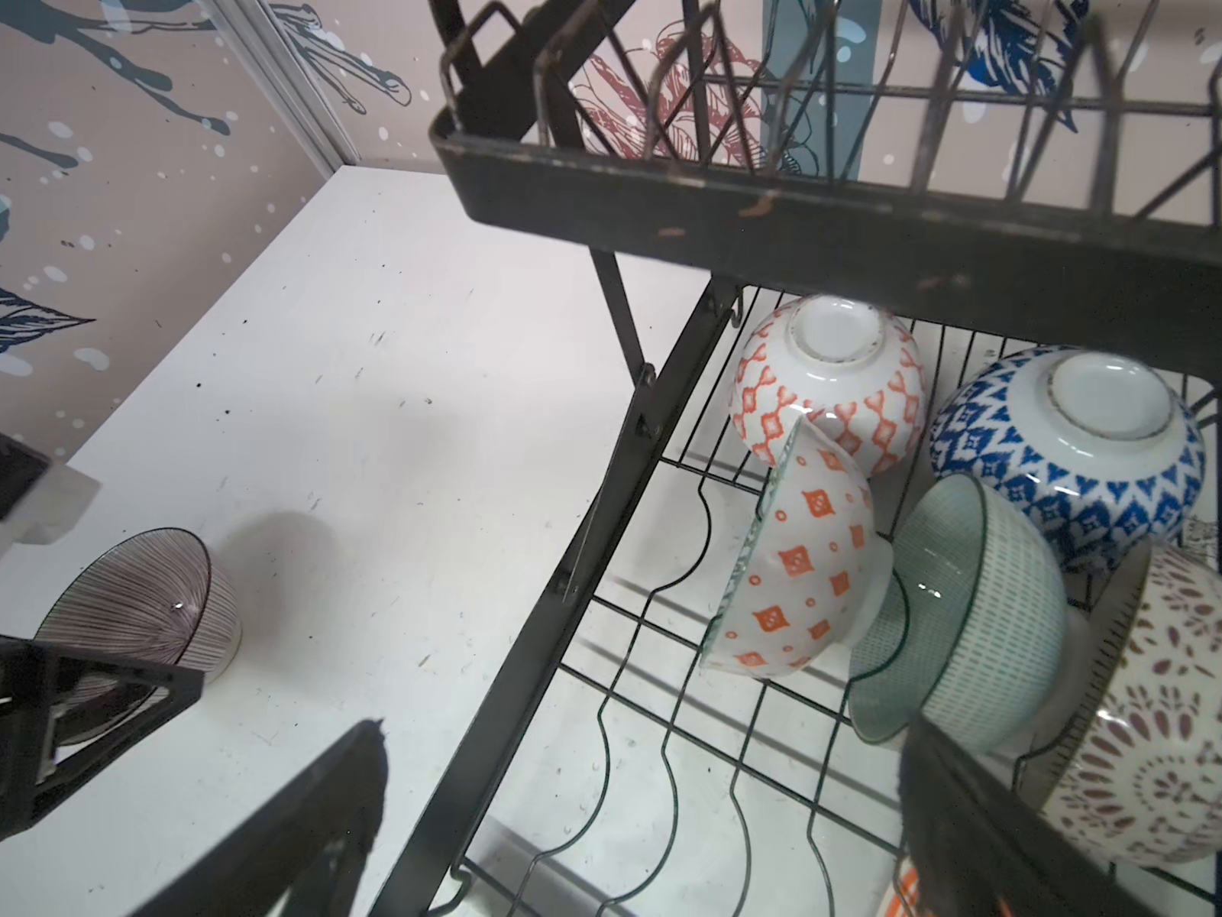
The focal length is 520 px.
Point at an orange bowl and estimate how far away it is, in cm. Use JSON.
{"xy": [827, 380], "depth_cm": 26.2}
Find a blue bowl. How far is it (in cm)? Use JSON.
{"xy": [1065, 444], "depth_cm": 22.6}
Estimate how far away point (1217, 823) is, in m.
0.140
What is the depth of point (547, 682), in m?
0.243
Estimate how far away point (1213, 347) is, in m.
0.071
